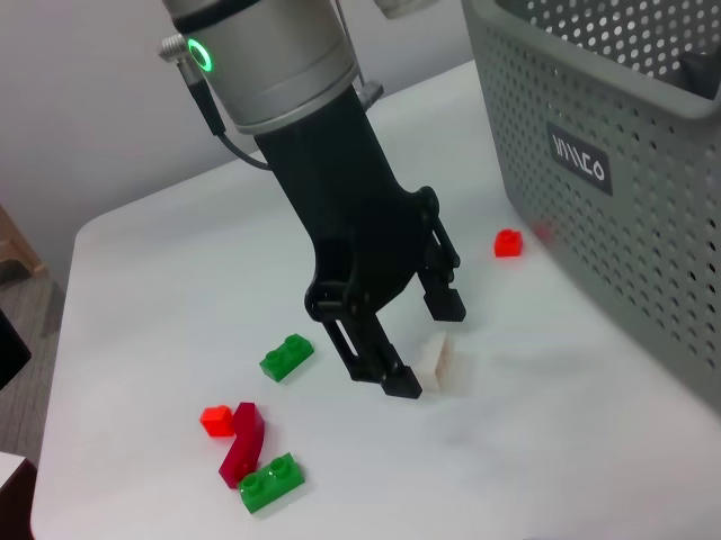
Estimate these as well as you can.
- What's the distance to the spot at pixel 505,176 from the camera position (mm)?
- 452mm
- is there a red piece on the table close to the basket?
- Yes, a small red piece is sitting next to the basket.
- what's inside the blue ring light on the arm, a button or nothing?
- the ring light is green, not blue
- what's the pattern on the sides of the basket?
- It's covered in rows of small round dots or holes.
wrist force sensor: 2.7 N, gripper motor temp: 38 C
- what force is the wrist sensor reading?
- 2.7 N
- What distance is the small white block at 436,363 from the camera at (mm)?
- 366mm
